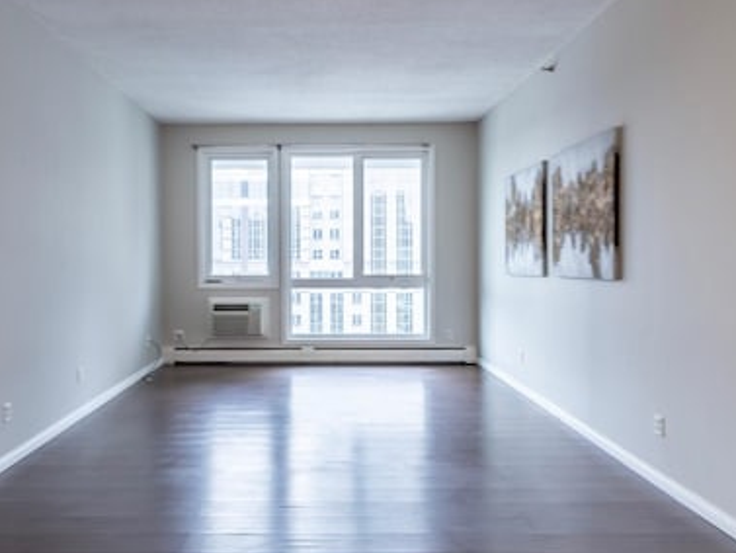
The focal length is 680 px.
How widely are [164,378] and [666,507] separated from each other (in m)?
4.72

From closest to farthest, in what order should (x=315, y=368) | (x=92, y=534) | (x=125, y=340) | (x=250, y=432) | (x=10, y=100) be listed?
(x=92, y=534) → (x=10, y=100) → (x=250, y=432) → (x=125, y=340) → (x=315, y=368)

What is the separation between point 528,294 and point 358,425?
6.47ft

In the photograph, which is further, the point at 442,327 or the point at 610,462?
the point at 442,327

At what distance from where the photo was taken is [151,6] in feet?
12.7

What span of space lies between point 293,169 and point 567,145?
11.7ft

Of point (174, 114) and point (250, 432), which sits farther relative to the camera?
point (174, 114)

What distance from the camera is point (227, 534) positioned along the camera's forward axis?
9.43ft

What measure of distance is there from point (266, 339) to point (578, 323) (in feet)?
12.9

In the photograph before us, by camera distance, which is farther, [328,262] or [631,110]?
[328,262]

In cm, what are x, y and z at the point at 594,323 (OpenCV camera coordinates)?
(141, 29, 442)

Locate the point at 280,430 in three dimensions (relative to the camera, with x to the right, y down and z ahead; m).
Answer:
(-0.61, 1.05, 4.61)

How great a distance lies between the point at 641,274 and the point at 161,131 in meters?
5.49

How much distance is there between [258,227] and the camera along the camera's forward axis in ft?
25.1

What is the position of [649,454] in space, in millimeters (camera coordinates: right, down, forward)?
(1464, 933, 3722)

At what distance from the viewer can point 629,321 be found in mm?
3910

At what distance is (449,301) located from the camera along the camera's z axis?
306 inches

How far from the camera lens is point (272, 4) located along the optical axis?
3910 millimetres

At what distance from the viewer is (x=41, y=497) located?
3229mm

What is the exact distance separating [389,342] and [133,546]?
515cm

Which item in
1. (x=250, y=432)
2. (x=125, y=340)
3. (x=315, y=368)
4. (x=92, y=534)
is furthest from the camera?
(x=315, y=368)

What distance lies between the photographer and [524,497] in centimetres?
344

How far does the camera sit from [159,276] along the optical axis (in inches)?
290
